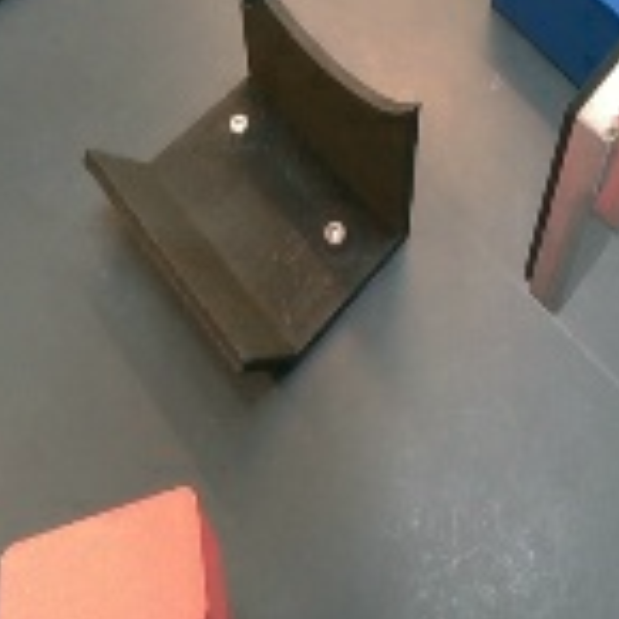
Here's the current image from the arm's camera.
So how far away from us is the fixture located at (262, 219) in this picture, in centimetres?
33.9 centimetres.
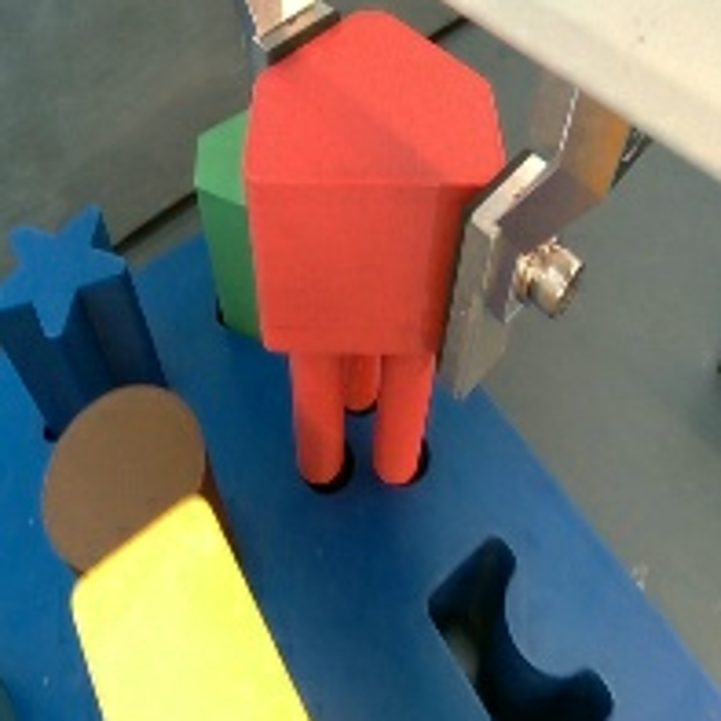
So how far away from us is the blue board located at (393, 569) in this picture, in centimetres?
18.0 centimetres.
